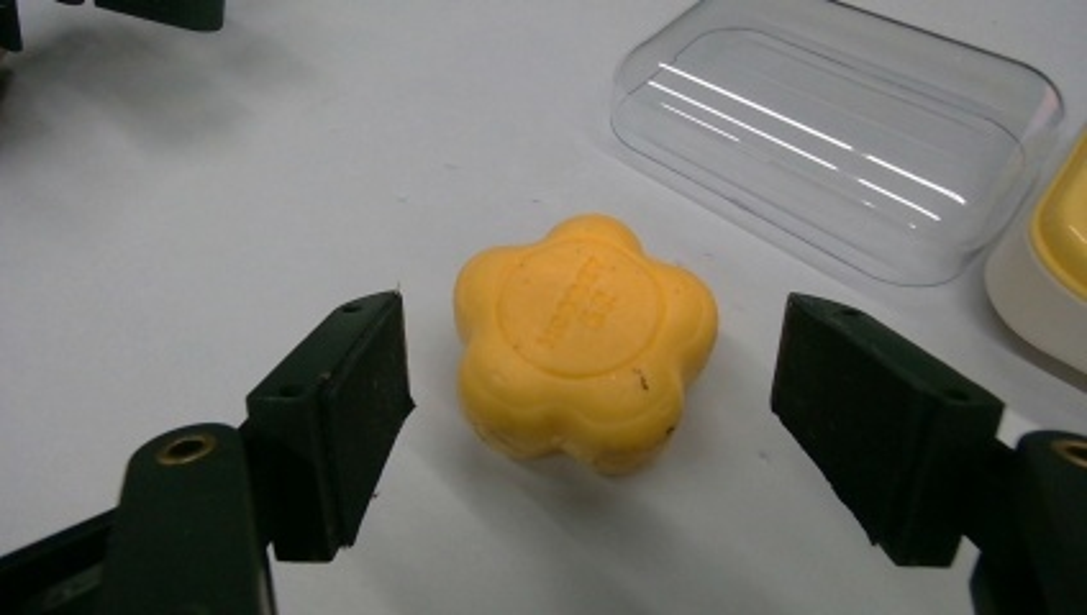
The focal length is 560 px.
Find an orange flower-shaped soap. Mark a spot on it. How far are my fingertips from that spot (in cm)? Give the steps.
Where the fingertips would meet: pixel (586, 339), depth ≈ 11.2 cm
Orange flower-shaped soap: pixel (583, 339), depth ≈ 12.3 cm
Ahead = object depth − fingertip depth = 12.3 − 11.2 = 1.1 cm
Right of the fingertips ≈ 0.0 cm
Down from the fingertips ≈ 0.1 cm
Total distance = √(ahead² + right² + down²) = √(1.1² + 0.0² + 0.1²) = 1.1 cm
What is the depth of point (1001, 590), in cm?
6.2
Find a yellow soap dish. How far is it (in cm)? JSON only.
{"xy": [1062, 242], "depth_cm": 13.0}
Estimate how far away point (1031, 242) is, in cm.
13.6
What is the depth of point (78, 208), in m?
0.204
